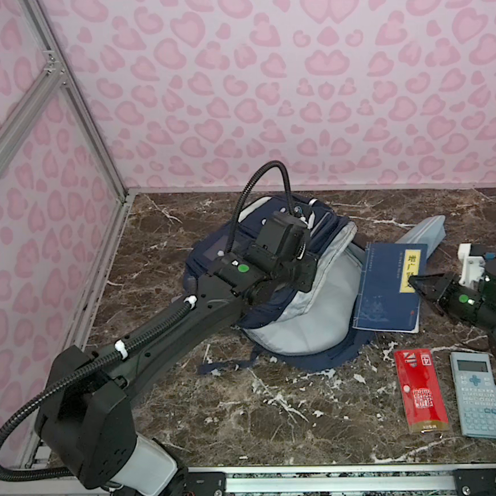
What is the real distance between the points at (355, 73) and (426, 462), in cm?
82.9
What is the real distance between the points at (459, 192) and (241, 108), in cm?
65.6
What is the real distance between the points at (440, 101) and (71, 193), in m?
0.94
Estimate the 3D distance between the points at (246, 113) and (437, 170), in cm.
56.5
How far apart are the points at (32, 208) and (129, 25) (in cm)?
43.8
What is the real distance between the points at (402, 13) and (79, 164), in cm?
84.4
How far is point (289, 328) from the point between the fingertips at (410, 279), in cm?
28.4
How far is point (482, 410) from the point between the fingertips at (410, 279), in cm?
28.5
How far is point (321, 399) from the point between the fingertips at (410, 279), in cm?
30.0
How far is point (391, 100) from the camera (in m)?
1.06
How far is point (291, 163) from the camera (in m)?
1.20
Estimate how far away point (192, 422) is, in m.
0.83
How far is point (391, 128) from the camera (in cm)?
111.8
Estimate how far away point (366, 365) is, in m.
0.90
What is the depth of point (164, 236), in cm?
113.3
